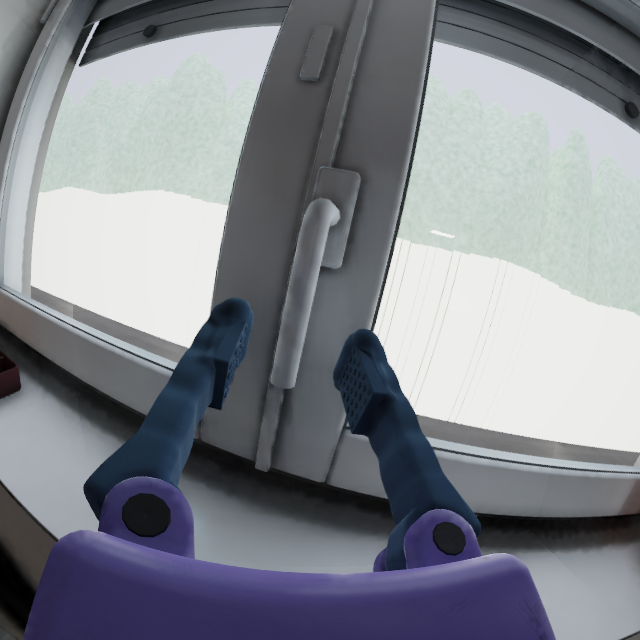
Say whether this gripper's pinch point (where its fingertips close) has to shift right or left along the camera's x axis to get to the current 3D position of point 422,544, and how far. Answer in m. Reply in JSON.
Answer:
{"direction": "right", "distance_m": 0.033}

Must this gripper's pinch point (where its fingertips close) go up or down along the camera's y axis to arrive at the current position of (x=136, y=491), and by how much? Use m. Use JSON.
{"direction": "down", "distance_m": 0.022}

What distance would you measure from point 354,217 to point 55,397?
1.319ft

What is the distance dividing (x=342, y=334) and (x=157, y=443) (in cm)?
18.1

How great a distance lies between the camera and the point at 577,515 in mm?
222

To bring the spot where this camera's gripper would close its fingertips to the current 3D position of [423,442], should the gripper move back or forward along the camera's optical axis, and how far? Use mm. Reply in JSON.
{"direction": "back", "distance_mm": 47}

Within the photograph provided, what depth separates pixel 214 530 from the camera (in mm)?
208

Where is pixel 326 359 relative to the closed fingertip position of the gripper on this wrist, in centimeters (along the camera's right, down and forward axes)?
(1.6, 1.9, 10.4)

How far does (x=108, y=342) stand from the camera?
290 mm

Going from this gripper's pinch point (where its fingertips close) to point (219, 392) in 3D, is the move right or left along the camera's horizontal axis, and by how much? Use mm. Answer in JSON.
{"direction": "left", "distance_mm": 22}

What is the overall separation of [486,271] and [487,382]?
1.164 metres

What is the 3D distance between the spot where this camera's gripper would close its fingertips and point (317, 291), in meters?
0.101

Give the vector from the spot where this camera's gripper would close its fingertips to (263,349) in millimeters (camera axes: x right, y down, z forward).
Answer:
(-34, 13, 112)

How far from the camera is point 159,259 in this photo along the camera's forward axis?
11.151 feet

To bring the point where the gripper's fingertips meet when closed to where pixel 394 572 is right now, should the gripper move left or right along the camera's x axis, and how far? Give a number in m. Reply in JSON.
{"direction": "right", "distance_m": 0.023}

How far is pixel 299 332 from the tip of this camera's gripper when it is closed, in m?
0.048

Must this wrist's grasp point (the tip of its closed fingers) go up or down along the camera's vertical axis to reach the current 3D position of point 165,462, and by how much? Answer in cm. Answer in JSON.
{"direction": "down", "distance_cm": 2.0}

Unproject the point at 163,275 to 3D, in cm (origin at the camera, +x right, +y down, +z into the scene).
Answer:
(-187.5, -53.3, 342.7)

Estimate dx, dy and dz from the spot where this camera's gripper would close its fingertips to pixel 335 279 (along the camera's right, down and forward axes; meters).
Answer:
(0.022, -0.040, 0.091)

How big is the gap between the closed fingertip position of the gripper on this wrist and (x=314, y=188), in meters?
0.124
